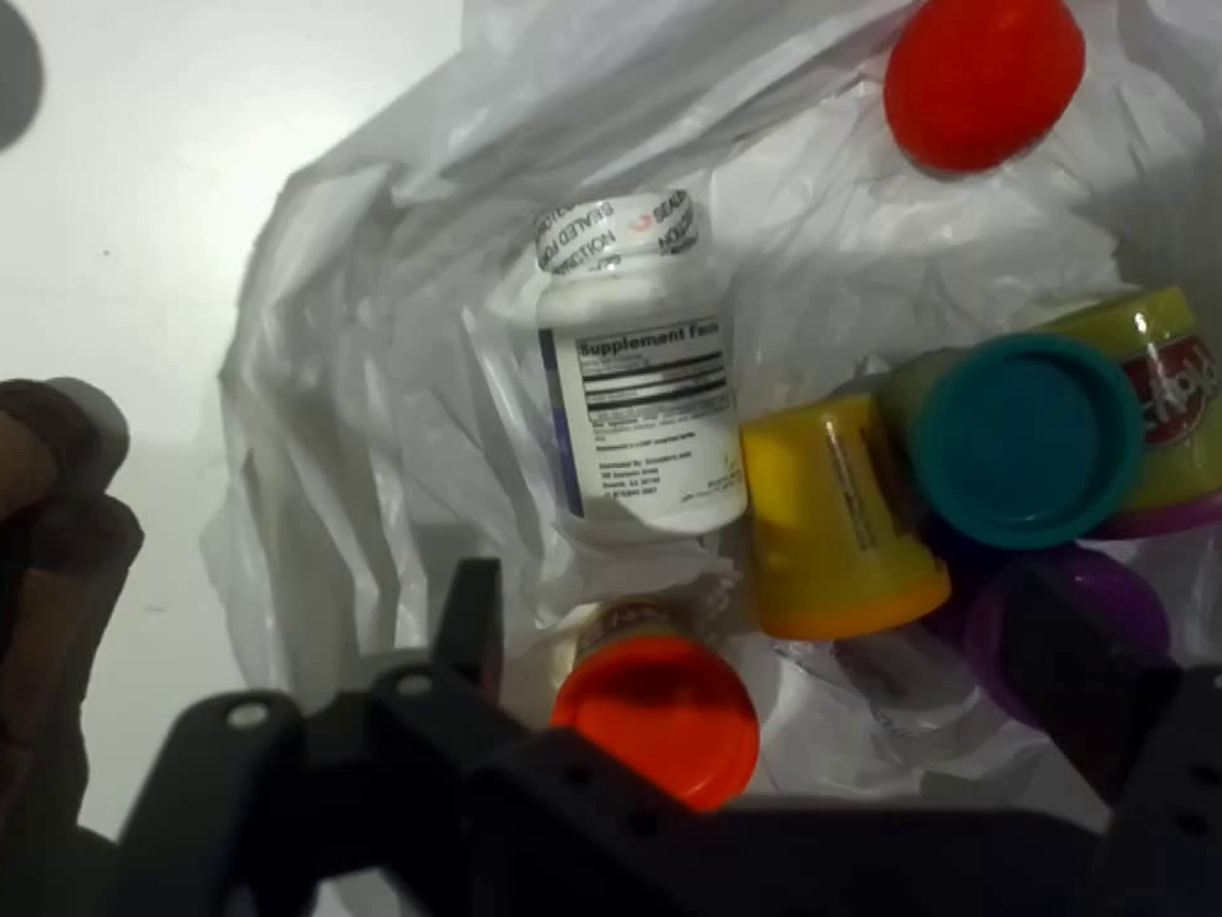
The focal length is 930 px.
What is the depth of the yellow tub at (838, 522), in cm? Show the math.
Actual span ≈ 5.8 cm
Edge pixels: (807, 405), (861, 637)
Span in the image = √((861 − 807)² + (637 − 405)²) = 238 px
Depth = focal length × actual span / span in the image = 930 × 5.8 / 238 = 22.7 cm
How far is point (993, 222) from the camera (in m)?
0.25
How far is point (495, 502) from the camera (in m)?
0.26
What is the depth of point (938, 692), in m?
0.28
